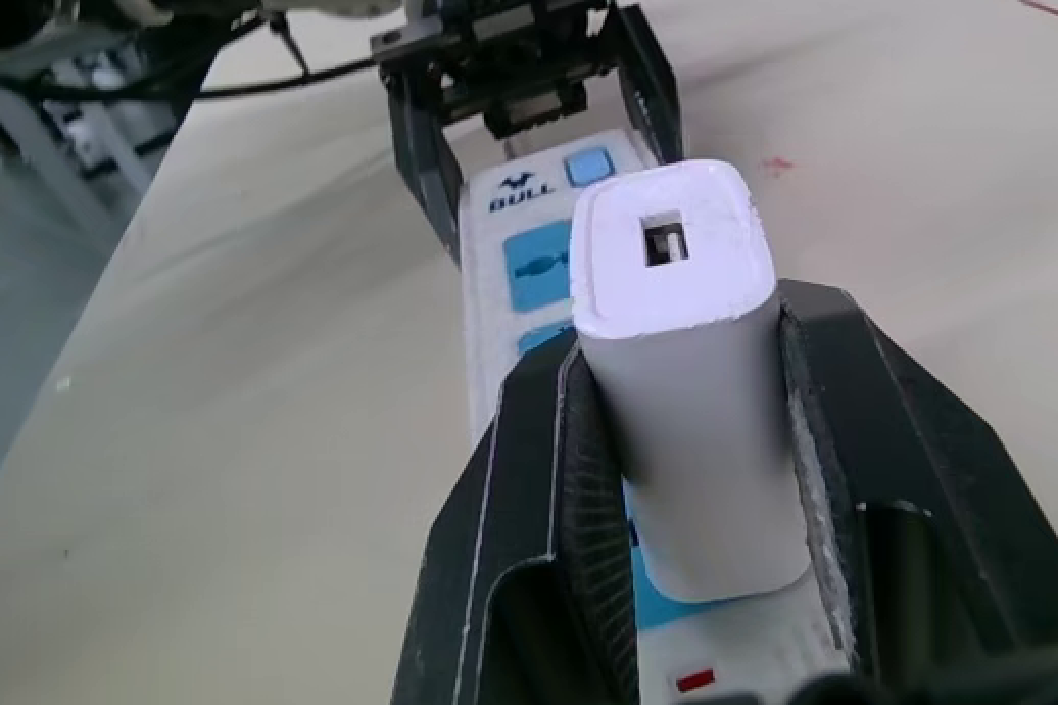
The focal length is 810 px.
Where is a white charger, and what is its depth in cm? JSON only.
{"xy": [672, 268], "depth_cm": 9.0}
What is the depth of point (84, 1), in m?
0.30
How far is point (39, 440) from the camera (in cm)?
25.7
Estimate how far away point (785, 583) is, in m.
0.10
